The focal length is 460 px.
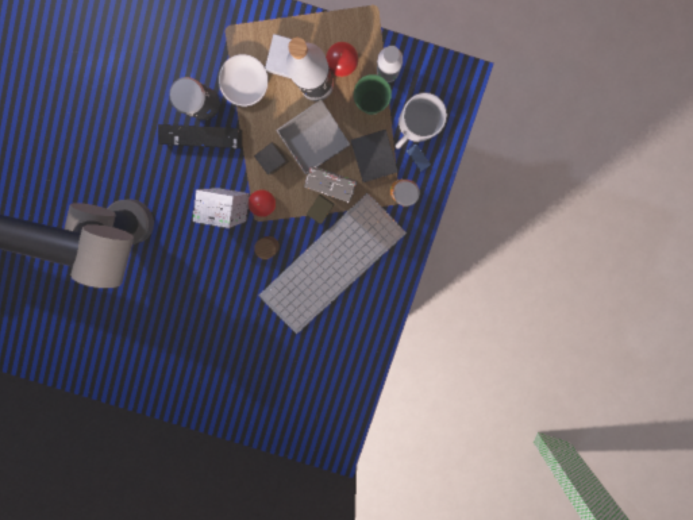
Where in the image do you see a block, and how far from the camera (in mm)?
[320,208], 1039 mm

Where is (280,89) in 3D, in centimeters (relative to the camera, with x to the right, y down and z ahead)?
(-15.0, -38.6, 103.7)

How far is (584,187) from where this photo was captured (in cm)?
191.3

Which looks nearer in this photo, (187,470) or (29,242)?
(29,242)

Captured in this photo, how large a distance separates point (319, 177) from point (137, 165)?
48.9cm

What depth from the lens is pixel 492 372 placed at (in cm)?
207.5

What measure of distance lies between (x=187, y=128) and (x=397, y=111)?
473 mm

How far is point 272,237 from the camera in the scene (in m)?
1.095

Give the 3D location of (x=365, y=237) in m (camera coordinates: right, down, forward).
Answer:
(0.044, -0.054, 1.073)

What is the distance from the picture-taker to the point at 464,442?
2141mm

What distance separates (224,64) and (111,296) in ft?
2.030

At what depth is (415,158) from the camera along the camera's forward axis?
3.387 feet

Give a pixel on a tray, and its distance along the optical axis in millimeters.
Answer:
(314,137), 1050 millimeters

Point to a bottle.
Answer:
[310,69]

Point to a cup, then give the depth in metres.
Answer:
(372, 93), 1.026 metres

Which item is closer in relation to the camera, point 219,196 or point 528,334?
point 219,196

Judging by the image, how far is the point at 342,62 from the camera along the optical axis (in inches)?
37.82

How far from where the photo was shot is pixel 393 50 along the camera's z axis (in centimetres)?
87.5

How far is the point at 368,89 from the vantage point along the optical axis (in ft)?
3.318

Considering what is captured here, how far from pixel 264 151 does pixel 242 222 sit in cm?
16.9
